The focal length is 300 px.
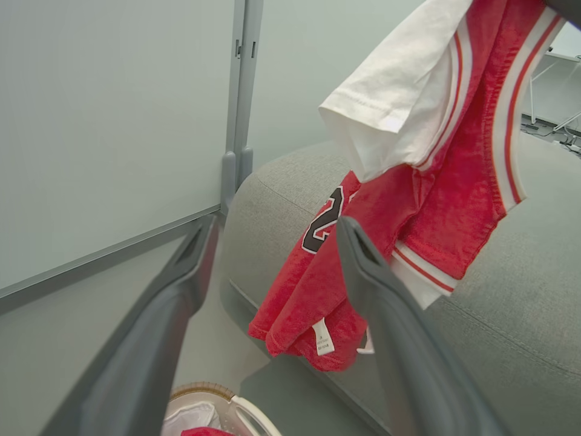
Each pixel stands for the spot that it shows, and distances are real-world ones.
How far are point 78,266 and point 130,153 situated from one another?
12.58 inches

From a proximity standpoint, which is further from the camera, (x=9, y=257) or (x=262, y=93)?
(x=262, y=93)

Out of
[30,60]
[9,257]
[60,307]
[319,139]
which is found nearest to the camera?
[30,60]

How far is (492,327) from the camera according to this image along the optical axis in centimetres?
32.4

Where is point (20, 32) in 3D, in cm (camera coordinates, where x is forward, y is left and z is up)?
(35.1, 37.0, 25.6)

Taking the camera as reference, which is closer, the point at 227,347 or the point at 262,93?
the point at 227,347

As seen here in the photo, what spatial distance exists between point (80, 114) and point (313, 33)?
0.634 m

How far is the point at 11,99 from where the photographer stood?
1.245ft

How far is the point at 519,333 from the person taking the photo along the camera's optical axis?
1.039ft

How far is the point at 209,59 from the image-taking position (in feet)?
1.962

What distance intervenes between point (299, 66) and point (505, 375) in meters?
0.804

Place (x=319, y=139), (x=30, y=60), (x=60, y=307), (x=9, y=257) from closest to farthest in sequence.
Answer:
1. (x=30, y=60)
2. (x=9, y=257)
3. (x=60, y=307)
4. (x=319, y=139)

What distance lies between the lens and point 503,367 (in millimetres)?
312

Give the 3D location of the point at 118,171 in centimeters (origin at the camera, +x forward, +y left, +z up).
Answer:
(56.6, 34.6, 9.6)

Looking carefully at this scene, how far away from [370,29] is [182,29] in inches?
28.86

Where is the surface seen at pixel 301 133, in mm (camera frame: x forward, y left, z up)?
(992, -40, 289)

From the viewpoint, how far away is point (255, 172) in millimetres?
523

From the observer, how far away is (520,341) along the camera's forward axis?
0.313 m

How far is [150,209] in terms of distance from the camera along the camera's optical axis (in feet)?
2.207

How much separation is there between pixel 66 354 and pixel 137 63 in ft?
1.788

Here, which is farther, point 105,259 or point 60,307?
point 105,259

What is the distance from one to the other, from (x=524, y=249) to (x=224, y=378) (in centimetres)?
51.3

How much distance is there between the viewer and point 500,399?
311 millimetres
